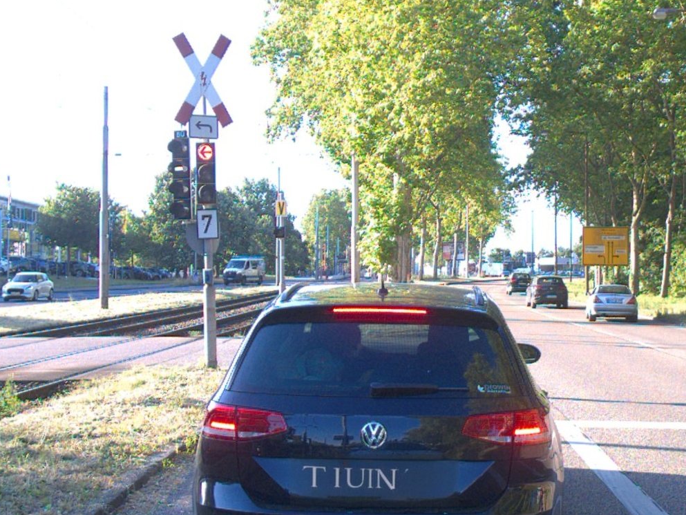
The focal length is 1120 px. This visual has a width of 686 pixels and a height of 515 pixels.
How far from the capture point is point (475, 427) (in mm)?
4664

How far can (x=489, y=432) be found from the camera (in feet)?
15.5

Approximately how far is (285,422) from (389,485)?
1.67 feet

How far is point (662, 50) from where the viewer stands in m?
46.8

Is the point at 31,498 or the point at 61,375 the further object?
the point at 61,375

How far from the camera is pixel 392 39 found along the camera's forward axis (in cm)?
3465

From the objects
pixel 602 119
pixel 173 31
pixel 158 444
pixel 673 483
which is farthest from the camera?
pixel 602 119

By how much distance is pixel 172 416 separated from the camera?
1084 cm

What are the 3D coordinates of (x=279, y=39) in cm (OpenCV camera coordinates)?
(-325, -1072, 5807)

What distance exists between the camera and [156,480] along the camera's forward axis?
26.5ft

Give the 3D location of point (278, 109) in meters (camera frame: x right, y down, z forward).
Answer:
(-3.71, -8.20, 65.60)

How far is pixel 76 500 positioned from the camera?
7.04 meters

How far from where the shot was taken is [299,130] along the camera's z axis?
63.2m

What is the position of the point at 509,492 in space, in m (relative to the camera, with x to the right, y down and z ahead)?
(0.70, 0.94, 4.65)

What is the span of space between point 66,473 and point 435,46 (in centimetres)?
2775

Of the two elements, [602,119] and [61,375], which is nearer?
[61,375]

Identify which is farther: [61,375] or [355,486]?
[61,375]

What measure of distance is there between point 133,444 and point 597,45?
41.6m

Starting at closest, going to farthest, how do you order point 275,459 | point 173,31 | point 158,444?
point 275,459
point 158,444
point 173,31

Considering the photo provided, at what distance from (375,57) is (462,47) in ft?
9.56

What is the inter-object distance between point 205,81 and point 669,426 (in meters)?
7.90

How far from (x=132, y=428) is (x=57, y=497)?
9.17 ft

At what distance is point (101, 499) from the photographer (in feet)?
23.5
